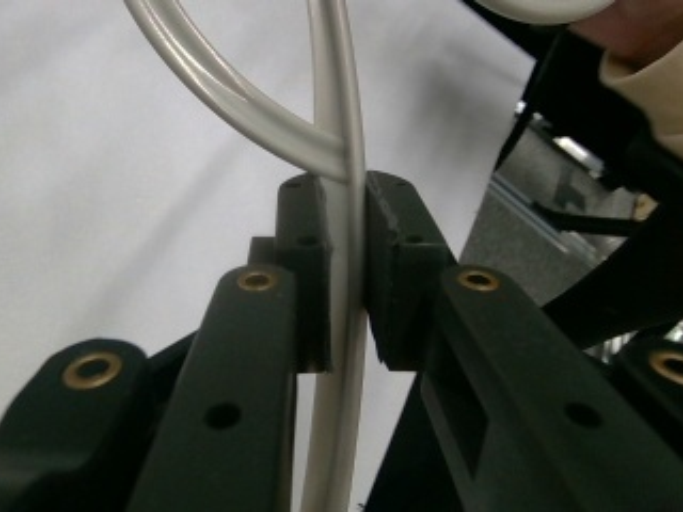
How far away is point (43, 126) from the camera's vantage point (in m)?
0.204

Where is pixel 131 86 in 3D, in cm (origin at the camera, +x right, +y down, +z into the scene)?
(-11.0, -8.9, 23.4)

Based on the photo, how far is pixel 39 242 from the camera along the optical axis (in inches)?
7.24

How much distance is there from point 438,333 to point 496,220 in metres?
1.251

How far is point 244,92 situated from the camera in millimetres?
89

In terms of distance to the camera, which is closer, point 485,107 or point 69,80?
point 69,80

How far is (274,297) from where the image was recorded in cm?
7.1

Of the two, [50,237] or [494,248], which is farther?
[494,248]

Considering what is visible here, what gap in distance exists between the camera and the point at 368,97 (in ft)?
1.037

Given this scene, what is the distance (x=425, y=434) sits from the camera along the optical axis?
0.773 ft

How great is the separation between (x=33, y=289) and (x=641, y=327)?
0.455m

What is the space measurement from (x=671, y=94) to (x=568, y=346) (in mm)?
292

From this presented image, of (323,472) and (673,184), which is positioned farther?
(673,184)

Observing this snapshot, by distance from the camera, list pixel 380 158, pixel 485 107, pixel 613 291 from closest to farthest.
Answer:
pixel 380 158 → pixel 485 107 → pixel 613 291

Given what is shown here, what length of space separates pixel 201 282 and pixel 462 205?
185mm

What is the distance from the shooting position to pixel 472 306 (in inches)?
2.75

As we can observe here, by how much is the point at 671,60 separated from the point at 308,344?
28.9cm

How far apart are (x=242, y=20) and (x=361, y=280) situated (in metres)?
0.256

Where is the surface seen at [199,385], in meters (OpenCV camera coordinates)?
(-0.017, 0.015, 0.054)

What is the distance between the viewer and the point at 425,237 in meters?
0.083

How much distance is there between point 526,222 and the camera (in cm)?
131.2

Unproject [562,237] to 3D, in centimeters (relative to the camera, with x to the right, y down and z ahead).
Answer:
(63.1, -5.2, 136.1)

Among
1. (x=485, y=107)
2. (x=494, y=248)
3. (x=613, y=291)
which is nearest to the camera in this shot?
(x=485, y=107)
